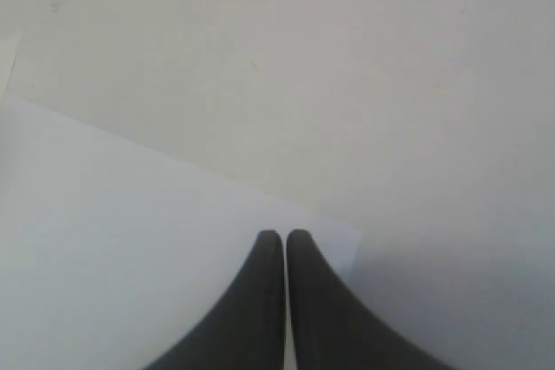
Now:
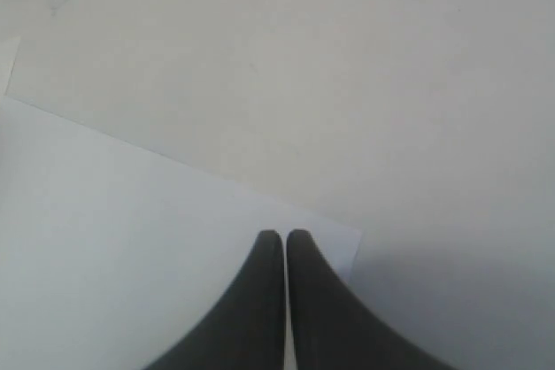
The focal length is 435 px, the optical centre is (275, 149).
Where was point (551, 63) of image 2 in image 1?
[554, 64]
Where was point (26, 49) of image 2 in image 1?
[26, 46]
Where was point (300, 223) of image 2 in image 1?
[300, 223]
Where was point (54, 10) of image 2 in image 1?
[55, 7]
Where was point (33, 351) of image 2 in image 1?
[29, 349]
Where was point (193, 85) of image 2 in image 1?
[194, 83]
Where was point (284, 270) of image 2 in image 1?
on the gripper
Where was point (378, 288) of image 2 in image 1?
[378, 288]
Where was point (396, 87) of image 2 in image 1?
[398, 87]
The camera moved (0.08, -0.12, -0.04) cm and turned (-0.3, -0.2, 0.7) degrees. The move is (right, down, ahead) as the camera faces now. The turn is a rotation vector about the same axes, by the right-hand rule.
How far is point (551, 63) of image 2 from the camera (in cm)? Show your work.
In image 1: (554, 64)
Lens distortion: small
With the camera's turn undone = (554, 64) rotated by (0.3, 0.2, -0.7) degrees = (555, 58)
Parallax in y = 58 - 63 = -5 px, too small to triangulate
Estimated depth: about 11.7 cm
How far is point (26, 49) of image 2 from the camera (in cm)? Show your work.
In image 1: (26, 46)
Lens distortion: small
With the camera's turn undone = (26, 46) rotated by (0.3, 0.2, -0.7) degrees = (26, 47)
Parallax in y = 47 - 49 = -2 px, too small to triangulate
Estimated depth: about 22.9 cm
